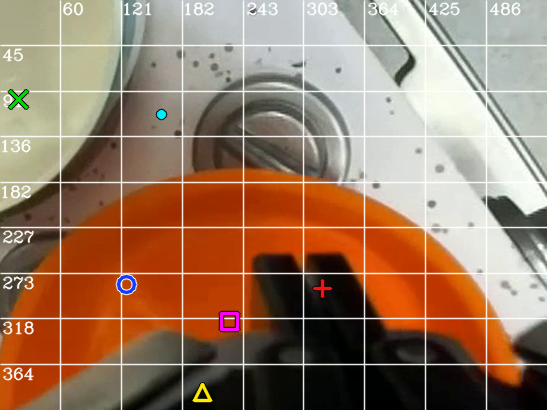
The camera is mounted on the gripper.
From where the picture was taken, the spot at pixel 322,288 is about 15.5 cm away.
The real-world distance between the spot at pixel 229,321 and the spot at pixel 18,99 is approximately 10.7 cm.
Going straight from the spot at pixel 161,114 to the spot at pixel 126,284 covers 6.2 cm.
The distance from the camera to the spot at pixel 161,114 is 32.8 cm.
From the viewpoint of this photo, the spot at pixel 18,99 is 30.0 cm away.
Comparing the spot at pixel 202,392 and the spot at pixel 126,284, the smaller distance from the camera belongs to the spot at pixel 202,392.
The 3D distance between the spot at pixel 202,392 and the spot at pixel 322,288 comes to 4.1 cm.
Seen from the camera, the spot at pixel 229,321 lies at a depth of 33.0 cm.
